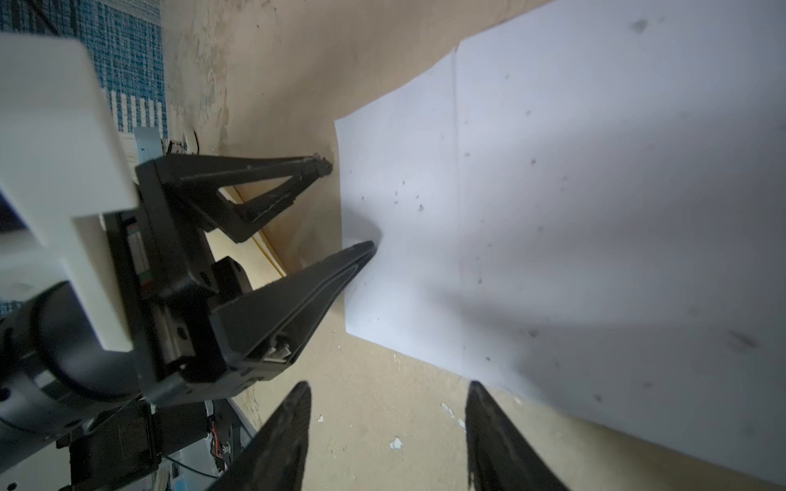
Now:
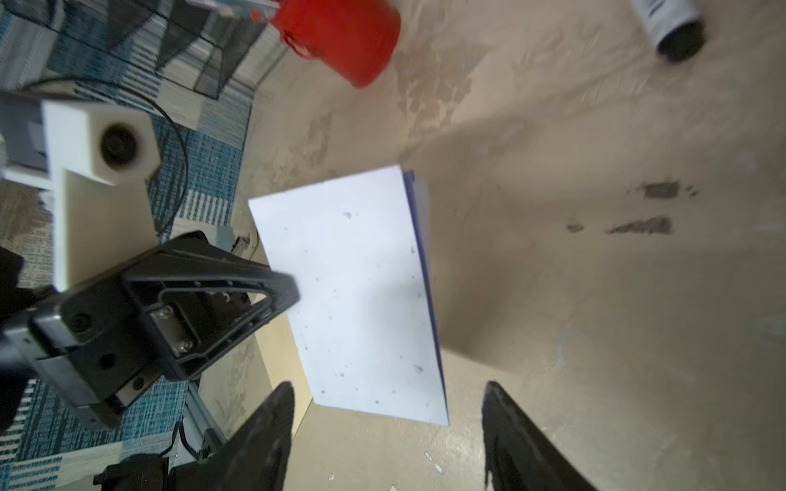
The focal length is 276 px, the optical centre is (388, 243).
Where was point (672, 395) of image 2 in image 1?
out of view
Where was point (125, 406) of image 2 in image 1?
moved
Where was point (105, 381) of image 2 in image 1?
moved
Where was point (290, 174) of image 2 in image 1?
[216, 35]
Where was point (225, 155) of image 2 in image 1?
[139, 35]
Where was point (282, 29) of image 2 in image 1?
out of view
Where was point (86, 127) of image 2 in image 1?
moved
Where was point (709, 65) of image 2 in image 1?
out of view
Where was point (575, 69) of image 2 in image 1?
out of view
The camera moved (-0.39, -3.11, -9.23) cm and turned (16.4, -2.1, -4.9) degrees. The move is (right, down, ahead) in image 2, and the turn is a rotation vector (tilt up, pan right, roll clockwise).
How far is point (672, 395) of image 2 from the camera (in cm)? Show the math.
Match in image 1: out of view, so can't triangulate
Depth by eye ~ 12.3 cm
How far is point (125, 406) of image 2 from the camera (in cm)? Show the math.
Match in image 1: it moved, so can't triangulate
Depth by eye ~ 14.1 cm
